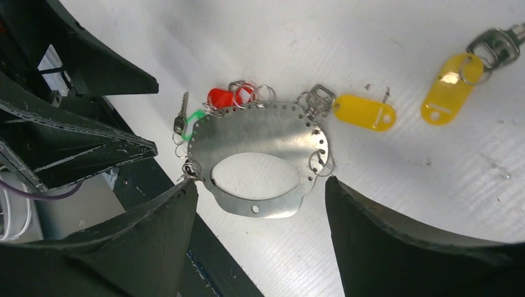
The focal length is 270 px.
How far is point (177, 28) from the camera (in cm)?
31.8
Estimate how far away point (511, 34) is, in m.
0.16
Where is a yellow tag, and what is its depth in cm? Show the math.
Location: (449, 93)
Edges: (436, 79), (467, 98)
Size in the image = √((467 − 436)² + (98 − 79)²) = 36 px
Physical size ≈ 2.2 cm
Distance = focal length × physical size / size in the image = 270 × 2.2 / 36 = 16.5 cm
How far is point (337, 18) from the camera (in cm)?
21.5
